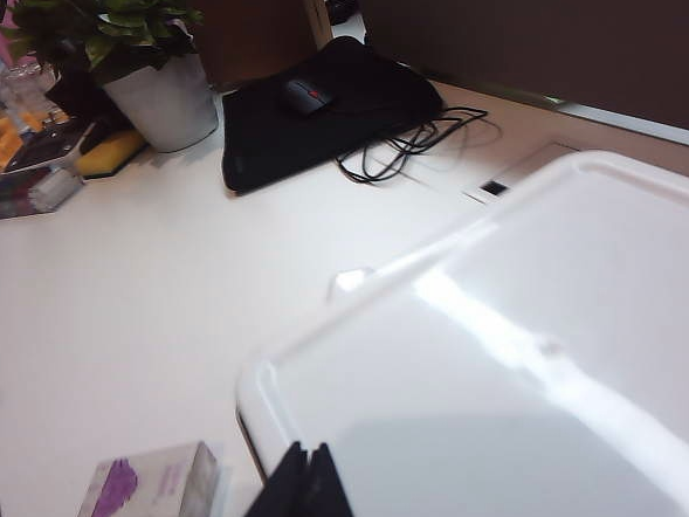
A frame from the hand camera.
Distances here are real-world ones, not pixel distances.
Can you estimate how far the spot at pixel [360, 195] is from the spot at pixel [383, 247]? Tell me briefly.

Straight line: 10.4 centimeters.

Compute the depth of the mouse in camera coordinates. Answer in a sentence.

It's roughly 73.4 centimeters from the lens.

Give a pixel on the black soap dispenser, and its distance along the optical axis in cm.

I can't find the black soap dispenser in this picture.

Which is nearer in depth, the spot at pixel [684, 21] or the spot at pixel [116, 23]? Tell me briefly.

the spot at pixel [684, 21]

